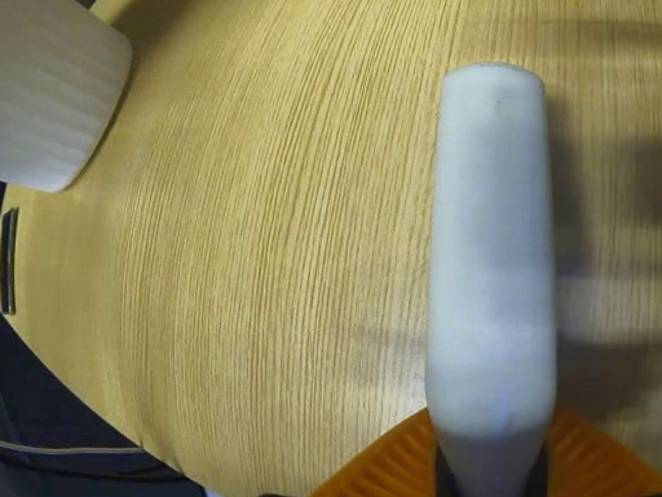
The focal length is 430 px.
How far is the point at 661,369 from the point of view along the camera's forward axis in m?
0.104

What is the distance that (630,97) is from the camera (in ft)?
0.378

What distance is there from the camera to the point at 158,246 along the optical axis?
22.7 centimetres

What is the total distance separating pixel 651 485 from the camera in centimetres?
6.1

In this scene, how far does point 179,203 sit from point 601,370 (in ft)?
0.721

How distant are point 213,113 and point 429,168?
0.440 ft

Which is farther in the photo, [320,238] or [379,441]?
[320,238]

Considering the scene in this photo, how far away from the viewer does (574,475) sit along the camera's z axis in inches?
2.95

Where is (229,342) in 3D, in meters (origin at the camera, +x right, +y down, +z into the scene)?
(-0.052, 0.051, 0.195)

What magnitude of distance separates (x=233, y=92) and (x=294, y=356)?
0.156 m

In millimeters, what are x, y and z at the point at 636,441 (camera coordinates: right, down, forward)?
(102, 85, 105)

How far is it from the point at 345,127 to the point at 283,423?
15.2cm

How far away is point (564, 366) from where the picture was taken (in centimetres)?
12.2

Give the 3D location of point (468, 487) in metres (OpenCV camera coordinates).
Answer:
(0.031, 0.076, 0.093)

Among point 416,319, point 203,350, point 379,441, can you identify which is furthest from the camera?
point 203,350

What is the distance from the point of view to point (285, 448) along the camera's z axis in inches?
6.94

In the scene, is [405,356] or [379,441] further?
[405,356]

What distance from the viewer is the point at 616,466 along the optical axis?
73 millimetres

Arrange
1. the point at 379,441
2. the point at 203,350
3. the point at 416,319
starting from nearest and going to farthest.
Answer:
the point at 379,441
the point at 416,319
the point at 203,350

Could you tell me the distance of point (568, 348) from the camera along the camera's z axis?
0.122 meters

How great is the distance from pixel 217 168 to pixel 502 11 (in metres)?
0.162

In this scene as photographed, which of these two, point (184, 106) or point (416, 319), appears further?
point (184, 106)

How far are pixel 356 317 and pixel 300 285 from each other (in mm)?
29
